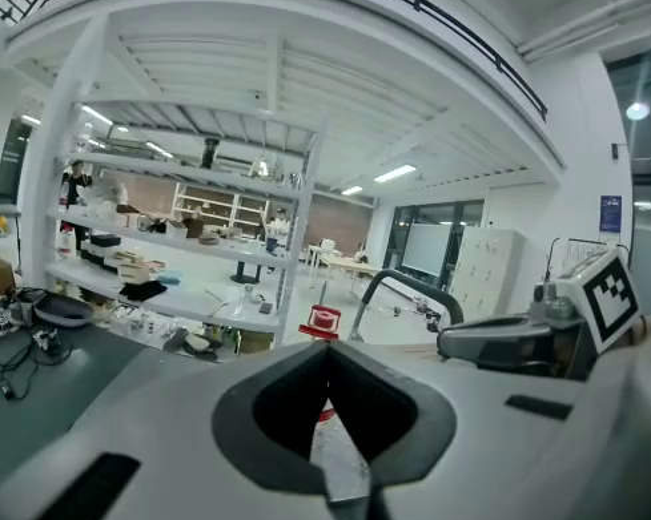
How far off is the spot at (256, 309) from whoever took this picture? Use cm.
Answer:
138.8 cm
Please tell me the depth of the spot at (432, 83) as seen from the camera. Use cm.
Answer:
121.2 cm
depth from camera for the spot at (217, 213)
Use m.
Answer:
4.944 m
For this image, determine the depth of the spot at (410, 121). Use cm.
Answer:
213.9 cm
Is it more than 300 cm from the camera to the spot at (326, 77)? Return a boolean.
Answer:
false
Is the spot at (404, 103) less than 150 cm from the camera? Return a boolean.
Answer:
false
